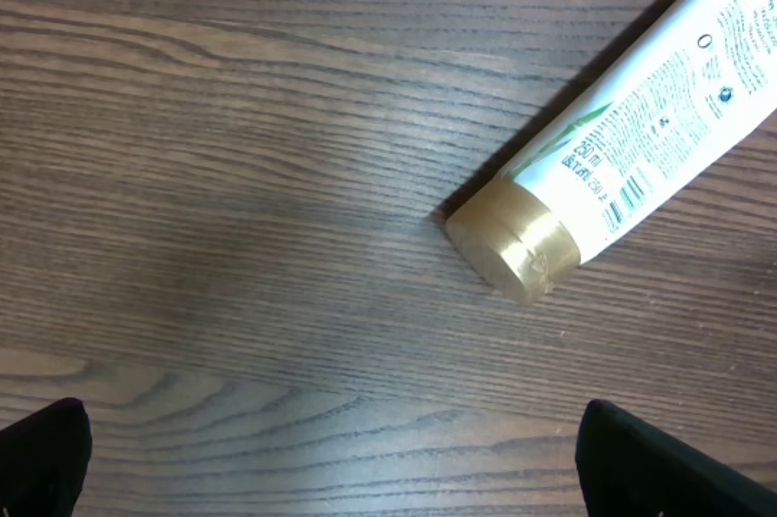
Gripper-view vertical move to the barcode: up
wrist-cam fingertip alignment to the cap: right by 2.7 inches / up by 0.2 inches
tool tip to the cap along axis: 3.4 inches
the barcode left/right of gripper: right
gripper advance to level with the barcode: 3.7 inches
